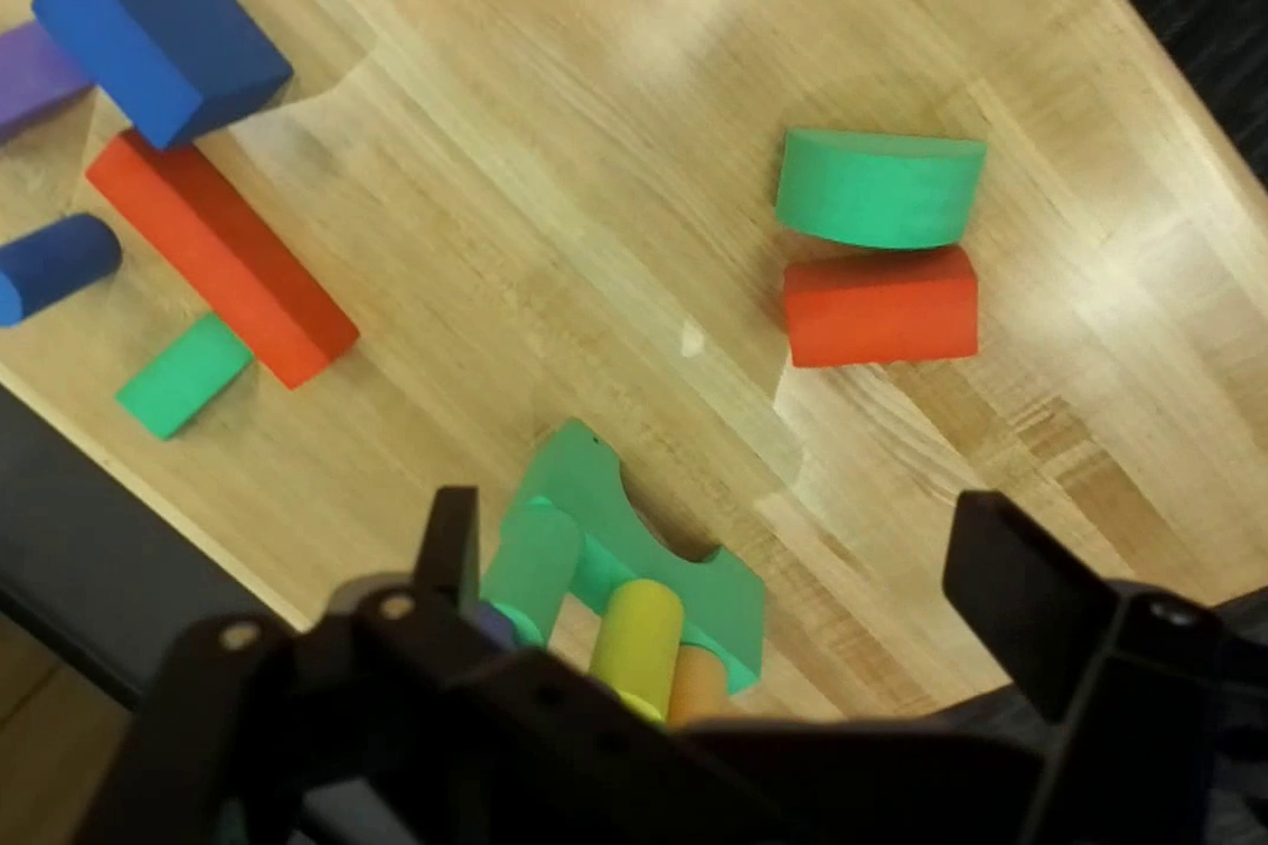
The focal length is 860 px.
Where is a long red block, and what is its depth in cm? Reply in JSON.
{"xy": [166, 189], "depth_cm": 42.5}
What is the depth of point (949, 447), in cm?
43.5
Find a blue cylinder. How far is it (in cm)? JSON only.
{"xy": [20, 277], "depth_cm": 43.3}
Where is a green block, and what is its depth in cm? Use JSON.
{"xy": [876, 189], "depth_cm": 34.0}
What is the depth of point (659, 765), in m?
0.078
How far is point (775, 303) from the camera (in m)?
0.418
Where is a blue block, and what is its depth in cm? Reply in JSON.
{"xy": [182, 60], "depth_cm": 35.5}
